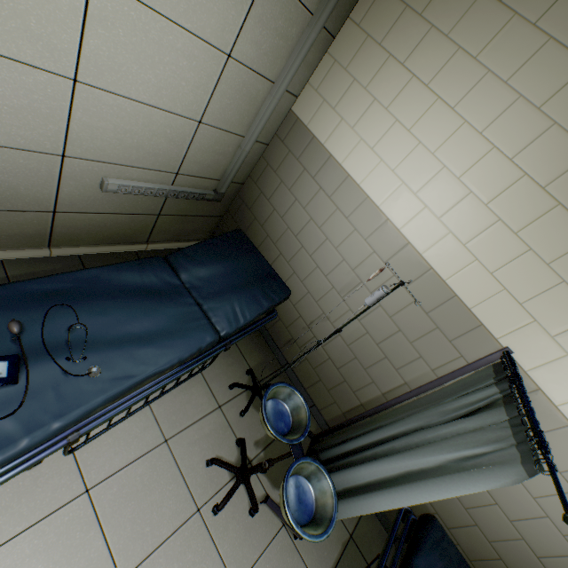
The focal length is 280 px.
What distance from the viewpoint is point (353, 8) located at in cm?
214

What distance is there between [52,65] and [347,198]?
79.0 inches

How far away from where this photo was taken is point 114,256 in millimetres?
2748

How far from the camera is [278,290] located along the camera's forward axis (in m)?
2.28

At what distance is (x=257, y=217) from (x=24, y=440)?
8.08 feet

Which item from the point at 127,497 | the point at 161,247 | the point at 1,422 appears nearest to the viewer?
the point at 1,422

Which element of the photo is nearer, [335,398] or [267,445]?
[267,445]

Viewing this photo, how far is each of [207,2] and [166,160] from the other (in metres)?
1.04

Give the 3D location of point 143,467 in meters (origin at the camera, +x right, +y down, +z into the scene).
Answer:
(-0.94, 1.22, 1.90)

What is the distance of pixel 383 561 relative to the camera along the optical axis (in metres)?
1.79

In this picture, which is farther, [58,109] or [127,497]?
[127,497]

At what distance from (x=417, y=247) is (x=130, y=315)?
78.9 inches

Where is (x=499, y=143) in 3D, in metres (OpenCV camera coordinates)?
(1.33, -0.87, 1.76)

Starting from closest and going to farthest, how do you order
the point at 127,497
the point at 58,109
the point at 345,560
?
the point at 58,109 < the point at 127,497 < the point at 345,560

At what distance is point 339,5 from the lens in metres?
2.06

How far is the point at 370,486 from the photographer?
5.76 feet

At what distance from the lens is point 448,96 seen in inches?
73.9

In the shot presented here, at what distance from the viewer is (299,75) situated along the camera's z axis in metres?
2.36

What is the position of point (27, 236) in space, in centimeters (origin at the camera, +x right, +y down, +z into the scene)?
(-193, -36, 214)

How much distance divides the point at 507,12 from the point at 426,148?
2.53 feet

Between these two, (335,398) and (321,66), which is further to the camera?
(335,398)

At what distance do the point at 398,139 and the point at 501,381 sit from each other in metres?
1.72

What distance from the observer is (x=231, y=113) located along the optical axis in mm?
2275
